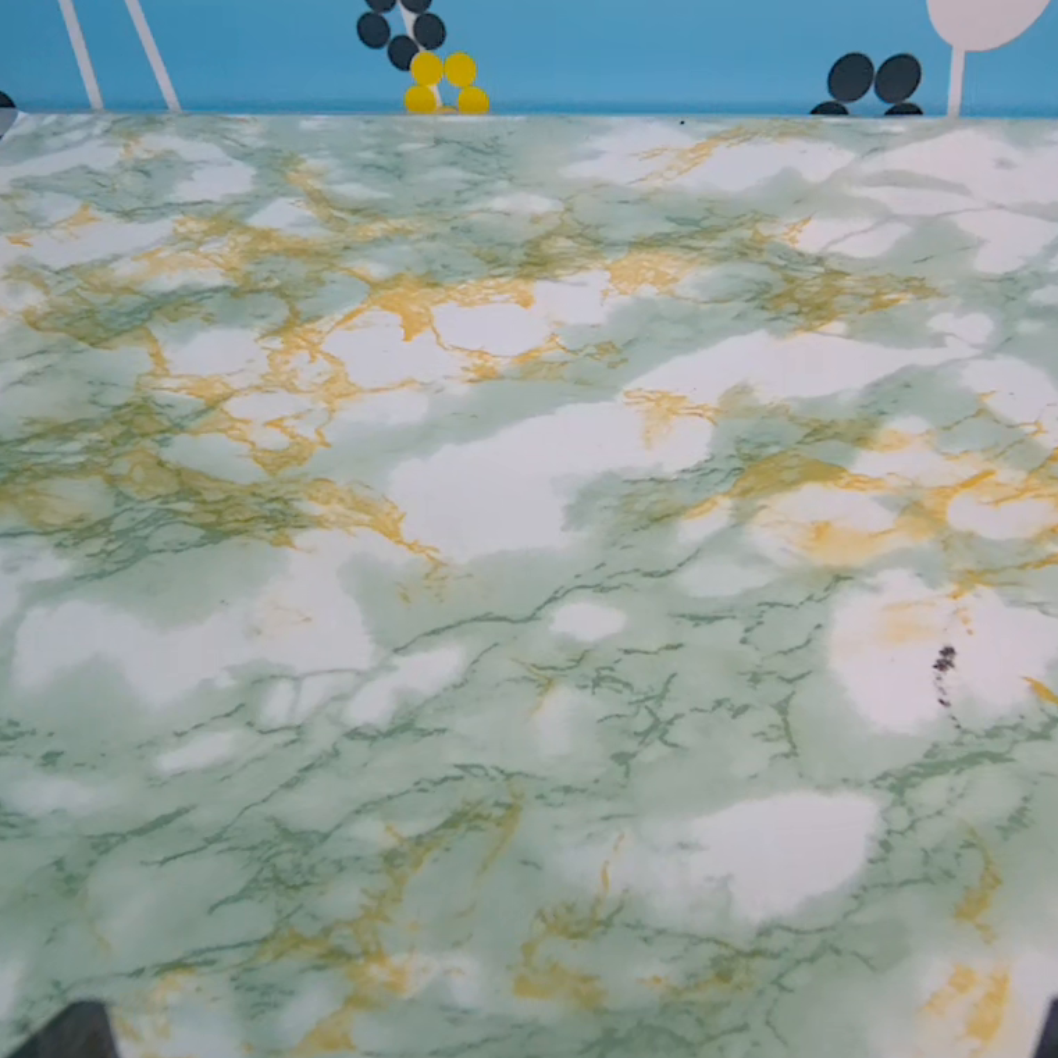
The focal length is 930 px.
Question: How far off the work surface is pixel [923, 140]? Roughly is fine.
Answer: 0 inches

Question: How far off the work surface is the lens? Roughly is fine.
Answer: 7 inches

